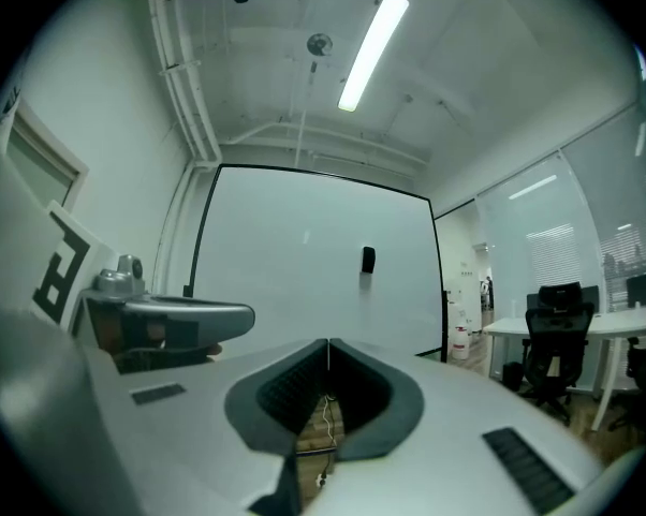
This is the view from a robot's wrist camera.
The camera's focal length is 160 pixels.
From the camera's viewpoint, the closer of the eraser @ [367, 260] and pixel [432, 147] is the eraser @ [367, 260].
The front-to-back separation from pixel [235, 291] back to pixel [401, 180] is 2.24 meters.
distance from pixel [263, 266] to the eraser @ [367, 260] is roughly 0.41 meters
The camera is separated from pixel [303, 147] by 2.23 meters.
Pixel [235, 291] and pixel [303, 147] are 2.49 meters apart.
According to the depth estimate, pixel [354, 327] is 0.61 meters from the camera.
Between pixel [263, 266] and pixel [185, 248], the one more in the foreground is pixel [263, 266].
